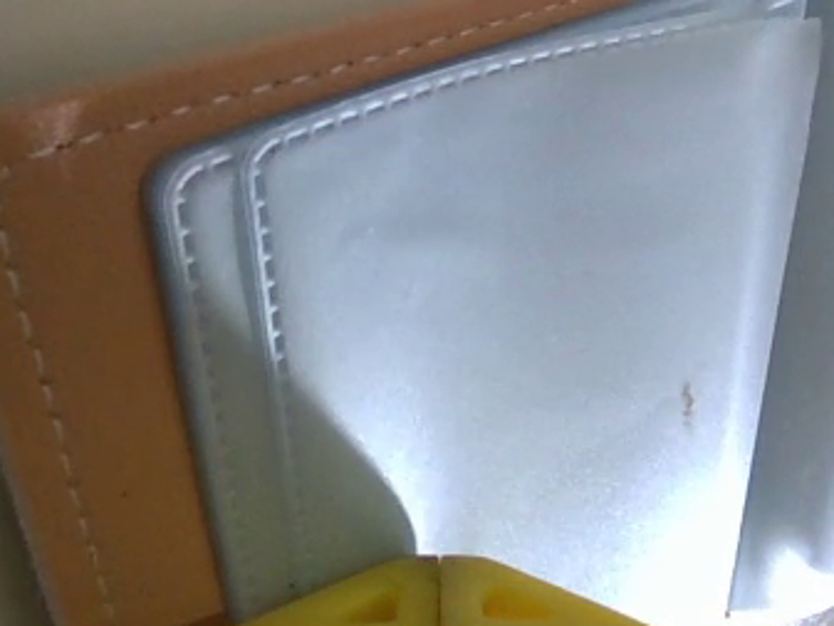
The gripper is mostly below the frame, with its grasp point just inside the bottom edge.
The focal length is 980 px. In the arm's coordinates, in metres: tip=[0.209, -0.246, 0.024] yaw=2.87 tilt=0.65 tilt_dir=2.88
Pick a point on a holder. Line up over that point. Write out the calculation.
Holder: pixel (496, 300)
Where the gripper would land: (383, 552)
Error right in the image ≈ 0.007 m
Error up in the image ≈ 0.031 m
Image right, in the arm's axes = (cos(yaw), sin(yaw)) = (cos(2.87), sin(2.87)) = (-0.963, 0.268)
Image up, in the arm's axes = (-sin(yaw), cos(yaw)) = (-0.268, -0.963)
Move = error right · image right + error up · image up = 0.007 · (-0.963, 0.268) + 0.031 · (-0.268, -0.963) = (-0.015, -0.028) m
Target = tip + move = (0.209, -0.246) + (-0.015, -0.028) = (0.194, -0.274) m
Length of the move = √((-0.015)² + (-0.028)²) = 0.032 m
Already lined up (within 0.02 m)? 0.032 ≥ 0.02, so no
